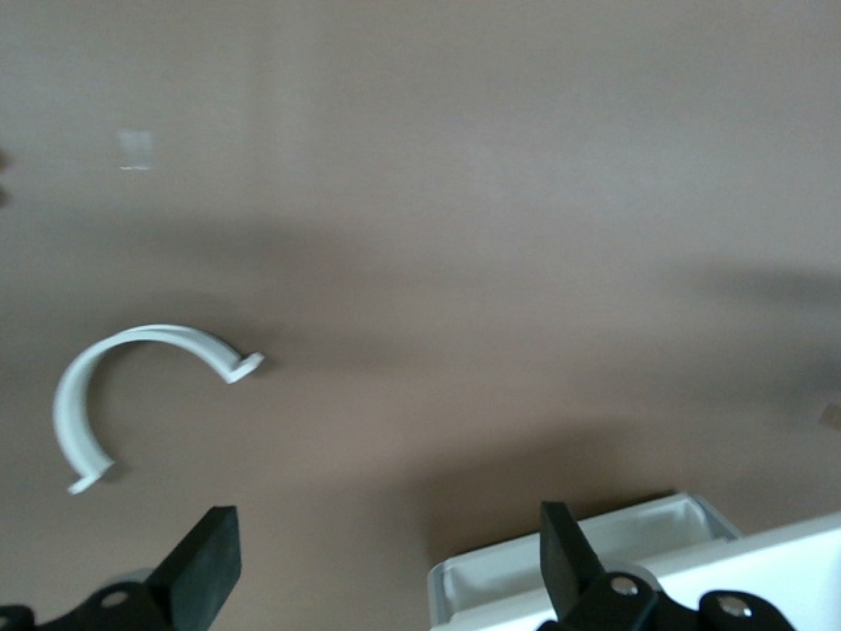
how much distance between gripper fingers and the curved white strip at pixel (75,398)
The curved white strip at pixel (75,398) is 0.394 m away.
